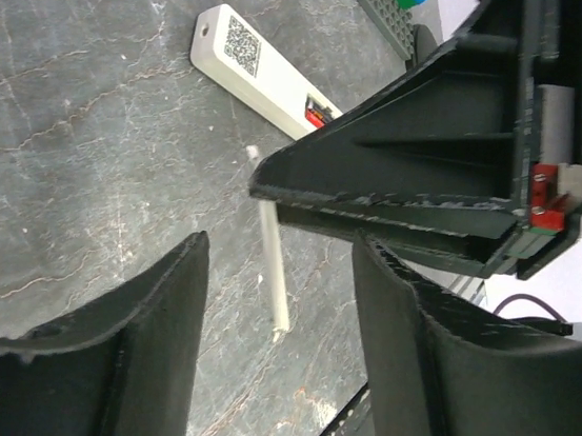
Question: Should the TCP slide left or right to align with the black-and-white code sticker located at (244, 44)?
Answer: left

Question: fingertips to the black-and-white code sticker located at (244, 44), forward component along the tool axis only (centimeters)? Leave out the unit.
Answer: 15

